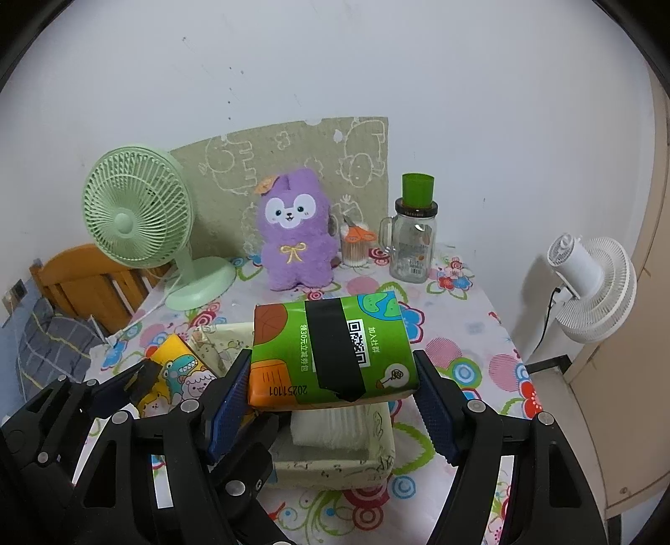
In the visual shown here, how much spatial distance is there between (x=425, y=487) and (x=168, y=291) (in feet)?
1.819

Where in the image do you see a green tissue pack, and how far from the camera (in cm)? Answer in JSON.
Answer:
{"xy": [331, 348], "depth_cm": 10.7}

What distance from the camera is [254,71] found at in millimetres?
340

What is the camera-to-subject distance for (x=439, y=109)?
381 mm

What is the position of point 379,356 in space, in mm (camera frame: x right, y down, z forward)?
(19, 29, 103)

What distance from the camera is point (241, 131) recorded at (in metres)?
0.416

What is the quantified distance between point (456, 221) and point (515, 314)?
0.435m

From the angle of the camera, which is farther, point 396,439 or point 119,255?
point 119,255

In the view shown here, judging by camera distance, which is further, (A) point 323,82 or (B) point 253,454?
(A) point 323,82

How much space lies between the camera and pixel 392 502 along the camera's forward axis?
182mm

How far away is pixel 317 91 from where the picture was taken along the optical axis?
14.72 inches

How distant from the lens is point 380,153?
447mm

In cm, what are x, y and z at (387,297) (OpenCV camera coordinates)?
(2.7, 0.5, 12.4)

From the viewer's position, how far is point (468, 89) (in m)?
0.344

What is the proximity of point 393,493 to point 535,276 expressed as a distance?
2.389 feet

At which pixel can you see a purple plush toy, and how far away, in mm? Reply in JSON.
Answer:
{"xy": [297, 235], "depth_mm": 427}

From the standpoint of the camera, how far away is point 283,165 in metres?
0.464

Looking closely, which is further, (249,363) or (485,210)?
(485,210)

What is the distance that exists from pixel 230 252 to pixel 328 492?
537 millimetres
